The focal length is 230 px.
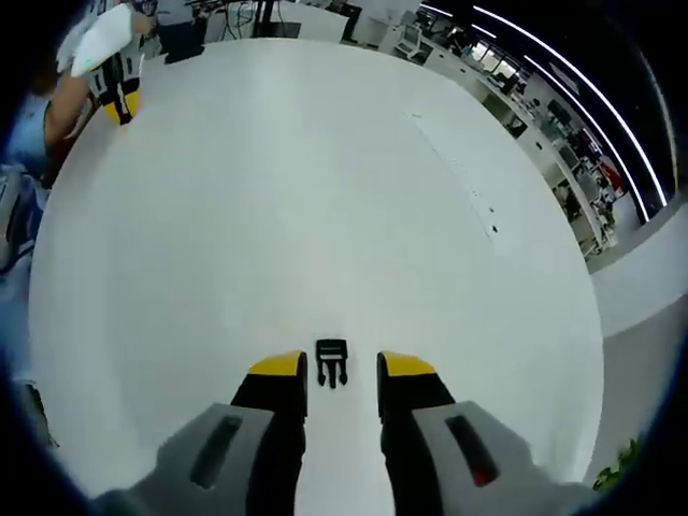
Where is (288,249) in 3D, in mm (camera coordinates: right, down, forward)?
(-39, -5, 156)

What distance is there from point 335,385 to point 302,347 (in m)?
0.03

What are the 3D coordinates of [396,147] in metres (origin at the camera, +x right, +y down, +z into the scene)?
(0.063, -0.133, 0.247)

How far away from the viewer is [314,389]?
0.404ft

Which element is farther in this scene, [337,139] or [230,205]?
[337,139]

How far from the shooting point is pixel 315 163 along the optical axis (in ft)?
0.65

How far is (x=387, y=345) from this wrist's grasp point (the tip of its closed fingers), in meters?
0.03

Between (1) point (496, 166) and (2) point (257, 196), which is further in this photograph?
(1) point (496, 166)

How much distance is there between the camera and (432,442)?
1.70 inches

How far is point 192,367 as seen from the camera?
106 mm

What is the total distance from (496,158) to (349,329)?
1.492 feet

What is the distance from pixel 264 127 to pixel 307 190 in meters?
0.10

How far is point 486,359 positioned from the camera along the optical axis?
0.17 meters

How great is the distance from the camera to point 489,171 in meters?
0.32

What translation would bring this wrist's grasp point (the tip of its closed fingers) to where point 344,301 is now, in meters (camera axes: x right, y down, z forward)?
(-0.011, -0.025, 0.025)

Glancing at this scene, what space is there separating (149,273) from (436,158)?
0.34 metres

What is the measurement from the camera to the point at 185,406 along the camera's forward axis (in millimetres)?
93

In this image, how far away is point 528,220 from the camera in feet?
0.98

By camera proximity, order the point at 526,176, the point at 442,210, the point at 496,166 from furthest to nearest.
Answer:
the point at 526,176
the point at 496,166
the point at 442,210

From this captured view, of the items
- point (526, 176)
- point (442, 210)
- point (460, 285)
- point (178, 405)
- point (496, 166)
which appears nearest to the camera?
point (178, 405)

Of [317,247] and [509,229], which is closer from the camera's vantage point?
[317,247]

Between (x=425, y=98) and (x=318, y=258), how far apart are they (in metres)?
0.45

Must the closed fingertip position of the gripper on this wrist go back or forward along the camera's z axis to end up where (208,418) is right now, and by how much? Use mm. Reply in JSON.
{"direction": "back", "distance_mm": 80}

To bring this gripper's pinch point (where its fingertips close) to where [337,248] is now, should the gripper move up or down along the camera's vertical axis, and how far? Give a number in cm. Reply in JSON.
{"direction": "up", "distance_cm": 6.1}

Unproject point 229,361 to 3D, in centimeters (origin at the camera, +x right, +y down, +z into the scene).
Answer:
(-7.0, 6.4, 11.6)

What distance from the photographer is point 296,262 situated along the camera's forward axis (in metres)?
0.15

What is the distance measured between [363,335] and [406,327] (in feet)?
0.11
